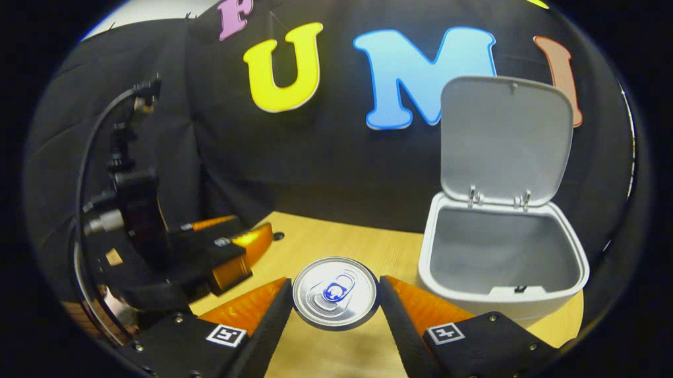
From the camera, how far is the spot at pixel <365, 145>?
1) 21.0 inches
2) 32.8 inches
1)
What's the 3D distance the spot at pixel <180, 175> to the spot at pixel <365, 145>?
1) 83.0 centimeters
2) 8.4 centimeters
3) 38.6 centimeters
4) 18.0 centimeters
1)
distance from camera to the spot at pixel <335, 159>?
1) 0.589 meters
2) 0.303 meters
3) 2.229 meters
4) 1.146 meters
1)
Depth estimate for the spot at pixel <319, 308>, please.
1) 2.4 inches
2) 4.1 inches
2)
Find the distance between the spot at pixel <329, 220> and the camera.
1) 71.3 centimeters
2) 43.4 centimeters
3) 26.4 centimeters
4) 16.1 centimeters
1)
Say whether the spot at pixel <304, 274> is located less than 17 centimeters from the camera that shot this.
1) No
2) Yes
2)
